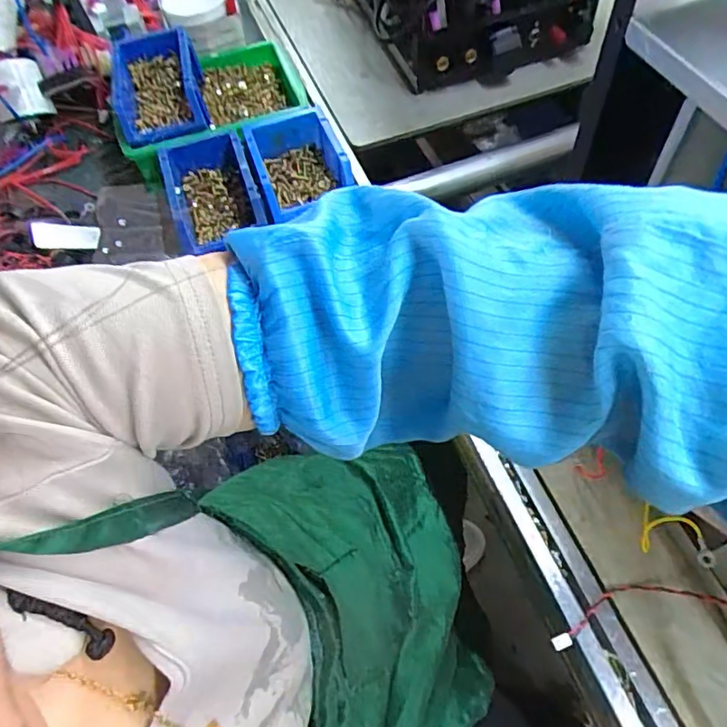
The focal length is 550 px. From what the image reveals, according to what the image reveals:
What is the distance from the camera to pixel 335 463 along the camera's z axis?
639mm

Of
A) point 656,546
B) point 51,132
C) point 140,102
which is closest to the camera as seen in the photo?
point 656,546

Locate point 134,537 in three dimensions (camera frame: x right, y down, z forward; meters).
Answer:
(-0.092, 0.070, 0.220)

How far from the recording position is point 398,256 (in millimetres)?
202

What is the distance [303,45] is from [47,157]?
524mm

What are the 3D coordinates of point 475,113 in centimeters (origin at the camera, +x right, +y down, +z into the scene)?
(17.4, -38.9, 85.0)

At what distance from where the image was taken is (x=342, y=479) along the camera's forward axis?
2.046 ft

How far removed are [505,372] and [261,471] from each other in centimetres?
45.3

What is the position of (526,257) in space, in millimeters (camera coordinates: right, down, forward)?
(59, -38, 197)

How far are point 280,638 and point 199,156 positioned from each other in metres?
0.623

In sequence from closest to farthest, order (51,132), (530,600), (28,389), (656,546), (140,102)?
(28,389), (656,546), (140,102), (51,132), (530,600)

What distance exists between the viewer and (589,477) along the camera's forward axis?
512 millimetres

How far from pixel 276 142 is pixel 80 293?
22.87 inches

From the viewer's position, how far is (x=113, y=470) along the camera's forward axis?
0.216 m

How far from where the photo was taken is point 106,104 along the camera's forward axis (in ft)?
2.738

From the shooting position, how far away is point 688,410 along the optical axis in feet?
0.558

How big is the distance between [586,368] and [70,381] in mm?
186

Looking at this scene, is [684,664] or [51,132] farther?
[51,132]

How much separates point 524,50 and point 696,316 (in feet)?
2.735

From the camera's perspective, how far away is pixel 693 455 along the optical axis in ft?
0.561

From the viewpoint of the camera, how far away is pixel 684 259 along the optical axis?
0.168 metres

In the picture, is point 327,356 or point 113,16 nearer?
point 327,356

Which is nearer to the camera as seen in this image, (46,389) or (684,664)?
(46,389)
